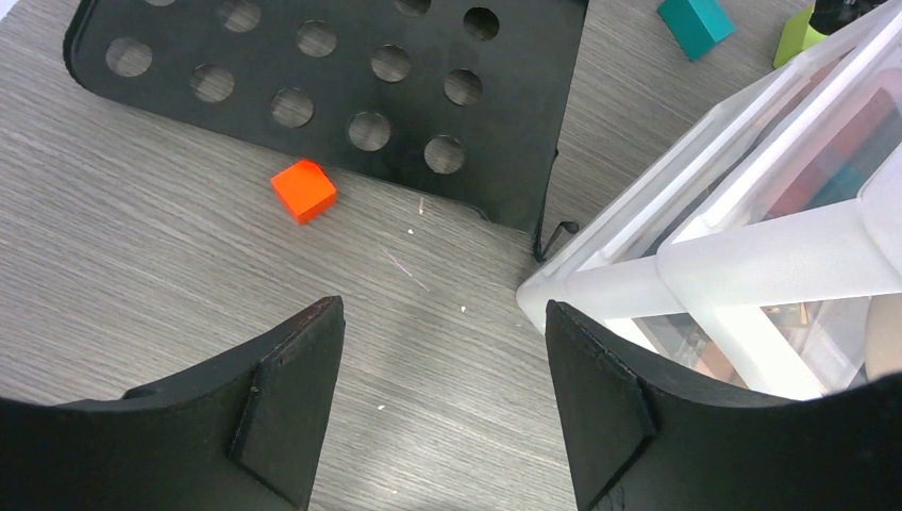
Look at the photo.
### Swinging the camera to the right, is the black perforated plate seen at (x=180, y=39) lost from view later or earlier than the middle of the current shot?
Earlier.

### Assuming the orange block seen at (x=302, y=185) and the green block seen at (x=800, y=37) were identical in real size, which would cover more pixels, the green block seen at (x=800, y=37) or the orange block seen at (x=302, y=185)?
The orange block.

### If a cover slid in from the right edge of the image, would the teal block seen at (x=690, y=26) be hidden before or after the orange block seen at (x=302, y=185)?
Before.

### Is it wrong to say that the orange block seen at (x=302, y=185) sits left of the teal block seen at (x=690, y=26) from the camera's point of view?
No.

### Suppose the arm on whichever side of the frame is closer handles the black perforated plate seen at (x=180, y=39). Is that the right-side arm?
No.

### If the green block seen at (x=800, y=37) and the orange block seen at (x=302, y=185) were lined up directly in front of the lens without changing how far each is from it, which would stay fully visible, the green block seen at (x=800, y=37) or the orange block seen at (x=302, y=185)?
The orange block.

